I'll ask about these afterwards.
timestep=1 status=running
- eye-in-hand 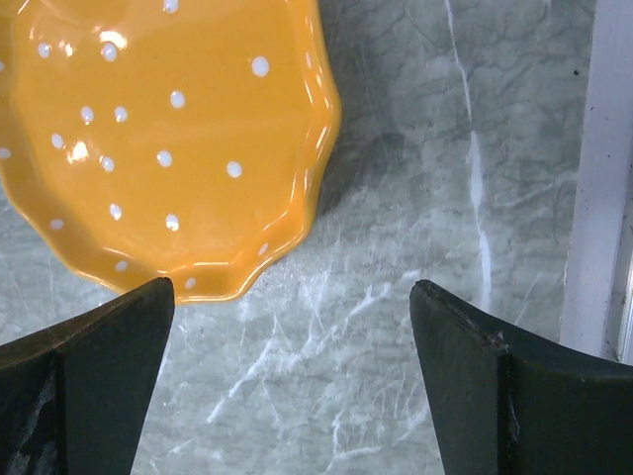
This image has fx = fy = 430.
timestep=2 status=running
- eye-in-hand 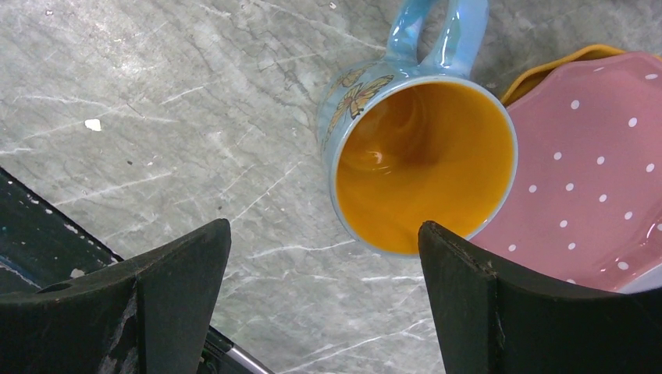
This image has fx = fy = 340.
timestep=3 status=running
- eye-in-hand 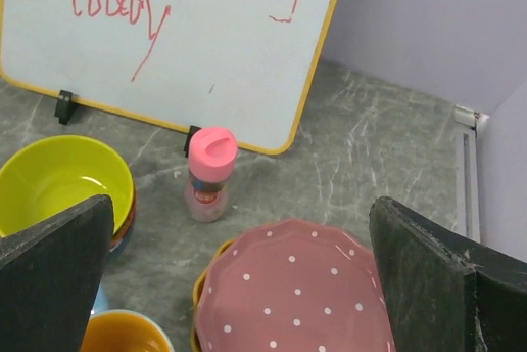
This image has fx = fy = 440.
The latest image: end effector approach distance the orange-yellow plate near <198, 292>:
85 mm
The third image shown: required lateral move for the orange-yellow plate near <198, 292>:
Left
